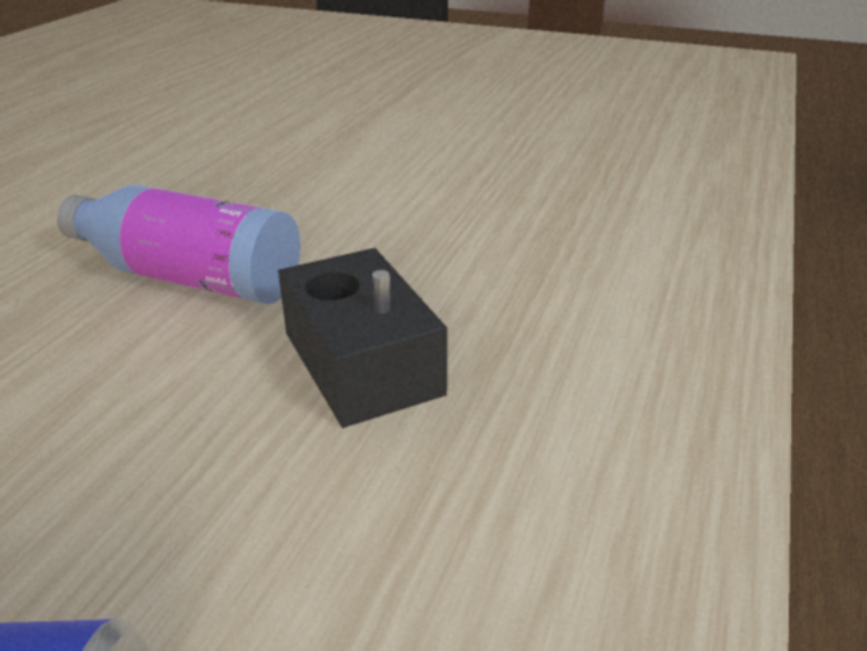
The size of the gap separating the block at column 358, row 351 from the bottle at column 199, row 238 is 0.024 metres.
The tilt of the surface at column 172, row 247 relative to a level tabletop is 69°.
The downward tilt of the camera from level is 34°.
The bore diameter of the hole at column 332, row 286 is 0.030 metres.
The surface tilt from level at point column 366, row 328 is 0°.
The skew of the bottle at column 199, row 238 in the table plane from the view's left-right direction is 22°.
